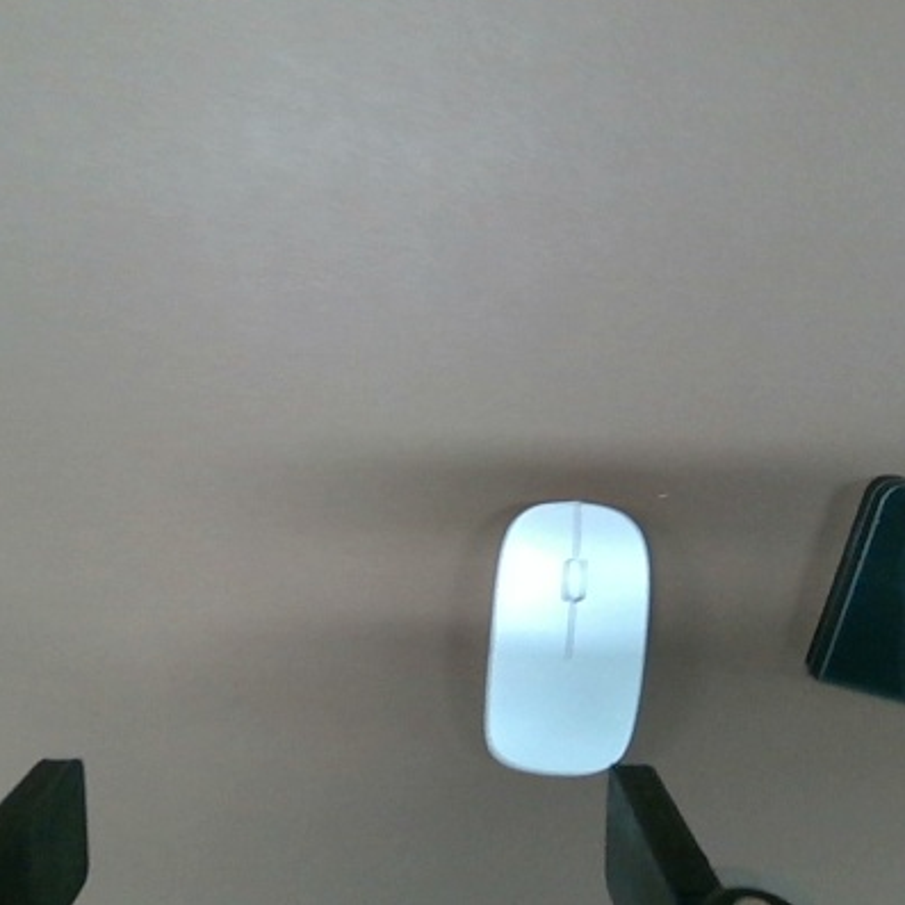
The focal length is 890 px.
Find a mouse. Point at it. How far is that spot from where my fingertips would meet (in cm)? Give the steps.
Where the fingertips would meet: at (348, 784), depth ≈ 16.4 cm
Mouse: at (571, 586), depth ≈ 33.5 cm
Forward = object depth - fingertip depth = 33.5 - 16.4 = 17.1 cm
Right of the fingertips ≈ 7.4 cm
Down from the fingertips ≈ -1.0 cm
Straight-line distance = sqrt(forward^2 + right^2 + down^2) = sqrt(17.1^2 + 7.4^2 + (-1.0)^2) = 18.7 cm
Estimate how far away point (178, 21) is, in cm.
32.9
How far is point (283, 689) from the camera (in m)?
0.374
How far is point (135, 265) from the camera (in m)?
0.346
